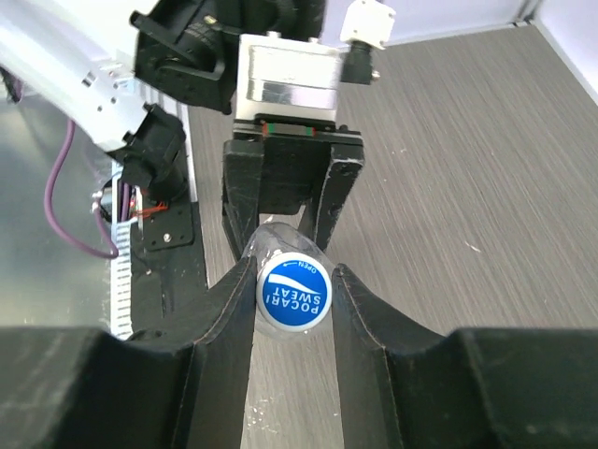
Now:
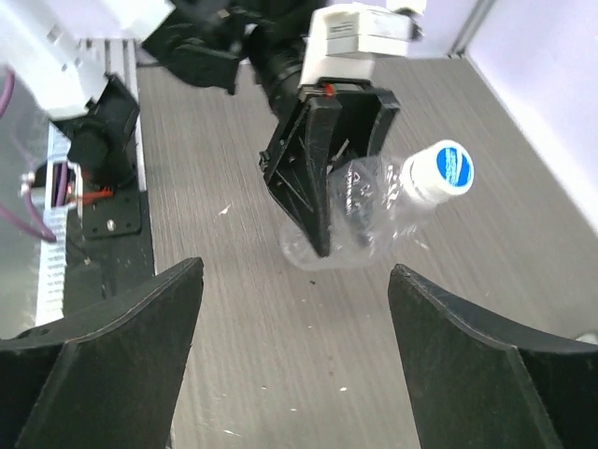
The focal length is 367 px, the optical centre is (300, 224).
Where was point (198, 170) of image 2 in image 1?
hidden
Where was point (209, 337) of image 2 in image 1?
[257, 343]
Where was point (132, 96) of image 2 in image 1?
[176, 120]
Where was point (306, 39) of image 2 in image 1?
hidden
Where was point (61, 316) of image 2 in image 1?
[130, 322]
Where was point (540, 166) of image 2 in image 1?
out of view
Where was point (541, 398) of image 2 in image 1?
on the gripper
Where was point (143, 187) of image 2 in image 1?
[194, 198]
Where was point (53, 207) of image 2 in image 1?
[119, 221]
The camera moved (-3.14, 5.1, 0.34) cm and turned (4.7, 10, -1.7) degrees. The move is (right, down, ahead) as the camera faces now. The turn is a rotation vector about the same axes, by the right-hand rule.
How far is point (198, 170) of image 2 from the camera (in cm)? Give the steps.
Same point in image 1: hidden, so can't triangulate
Depth ≈ 54.4 cm
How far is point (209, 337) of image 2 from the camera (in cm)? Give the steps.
Same point in image 1: (257, 343)
Lens distortion: small
Corrected for the turn = (257, 343) rotated by (-4.7, -10, 1.7) degrees = (183, 380)
Disparity in y = 380 − 337 = 43 px
Pixels from centre = 380 − 224 = 156 px
Depth = (focal length × move down − pixels from centre × move ahead) ÷ disparity = (367 × 5.1 − 156 × 0.34) ÷ 43 = (1871.7 − 53.04) ÷ 43 = 1818.66 ÷ 43 = 42.3 cm
